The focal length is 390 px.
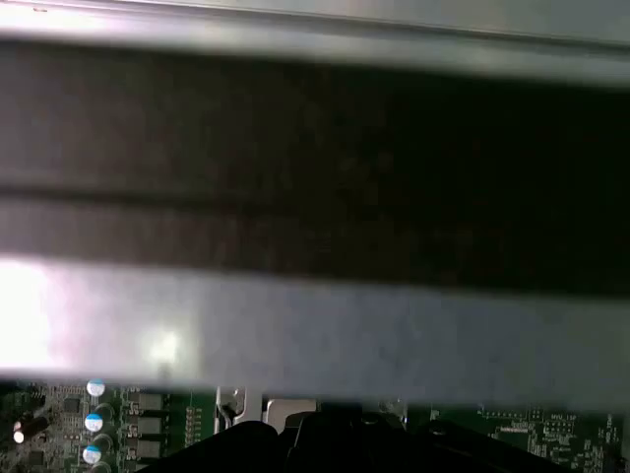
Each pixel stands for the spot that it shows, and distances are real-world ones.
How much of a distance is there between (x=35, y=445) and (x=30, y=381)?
29 mm

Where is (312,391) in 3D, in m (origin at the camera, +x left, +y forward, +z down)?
(0.001, 0.168, 0.065)

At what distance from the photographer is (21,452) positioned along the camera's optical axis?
0.170 m

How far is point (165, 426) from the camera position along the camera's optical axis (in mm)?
170

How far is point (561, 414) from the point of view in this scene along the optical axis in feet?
0.574

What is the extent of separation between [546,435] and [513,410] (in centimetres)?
2.0

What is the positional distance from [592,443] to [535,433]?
0.027m

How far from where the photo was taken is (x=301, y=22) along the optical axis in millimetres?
179

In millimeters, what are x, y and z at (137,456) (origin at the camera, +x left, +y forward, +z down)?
(77, 168, 94)

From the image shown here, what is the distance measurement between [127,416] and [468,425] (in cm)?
15.2

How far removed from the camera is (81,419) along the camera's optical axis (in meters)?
0.171

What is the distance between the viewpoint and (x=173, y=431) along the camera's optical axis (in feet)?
0.563

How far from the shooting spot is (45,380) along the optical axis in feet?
0.558

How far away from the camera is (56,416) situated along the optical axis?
0.170 meters

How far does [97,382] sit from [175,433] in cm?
4.0

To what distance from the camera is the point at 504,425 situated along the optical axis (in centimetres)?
17.5

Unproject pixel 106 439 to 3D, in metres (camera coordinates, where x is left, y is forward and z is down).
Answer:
(0.092, 0.170, 0.087)
